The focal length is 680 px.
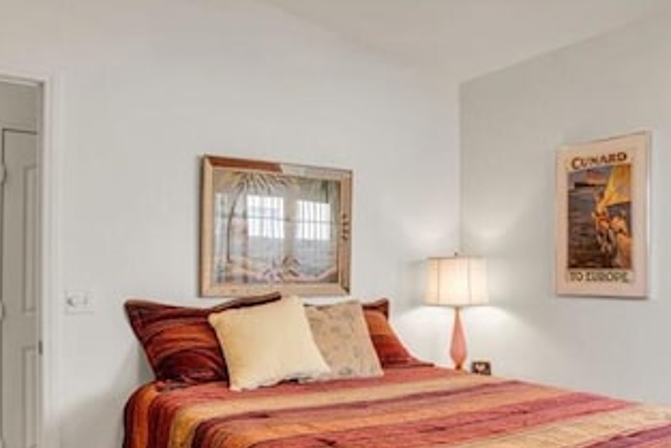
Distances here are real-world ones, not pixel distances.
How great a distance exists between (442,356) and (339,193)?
125cm

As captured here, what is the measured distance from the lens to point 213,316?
3.08m

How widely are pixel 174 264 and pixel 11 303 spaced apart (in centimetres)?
123

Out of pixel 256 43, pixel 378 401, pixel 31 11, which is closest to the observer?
pixel 378 401

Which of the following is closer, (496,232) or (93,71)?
(93,71)

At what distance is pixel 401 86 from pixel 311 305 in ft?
4.81

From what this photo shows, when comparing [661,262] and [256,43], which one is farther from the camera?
[256,43]

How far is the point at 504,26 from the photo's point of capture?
356 cm

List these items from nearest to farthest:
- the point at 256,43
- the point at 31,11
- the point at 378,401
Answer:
the point at 378,401
the point at 31,11
the point at 256,43

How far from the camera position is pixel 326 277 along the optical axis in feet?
12.1

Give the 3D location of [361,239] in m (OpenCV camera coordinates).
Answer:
(0.15, 0.09, 3.86)

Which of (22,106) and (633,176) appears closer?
(633,176)

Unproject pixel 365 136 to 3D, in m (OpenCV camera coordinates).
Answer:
(0.18, -0.49, 3.93)

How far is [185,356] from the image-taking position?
9.58 feet

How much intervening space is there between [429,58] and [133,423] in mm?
2598

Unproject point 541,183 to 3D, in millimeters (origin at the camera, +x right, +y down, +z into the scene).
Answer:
(1153, -219, 3749)

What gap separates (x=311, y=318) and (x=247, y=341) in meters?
0.44

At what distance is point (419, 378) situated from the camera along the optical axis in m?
3.07

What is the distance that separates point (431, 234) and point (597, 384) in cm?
133

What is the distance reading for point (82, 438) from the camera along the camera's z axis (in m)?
2.99

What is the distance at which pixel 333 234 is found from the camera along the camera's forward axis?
3.73 m

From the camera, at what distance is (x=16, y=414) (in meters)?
3.82

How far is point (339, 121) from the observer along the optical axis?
3836mm
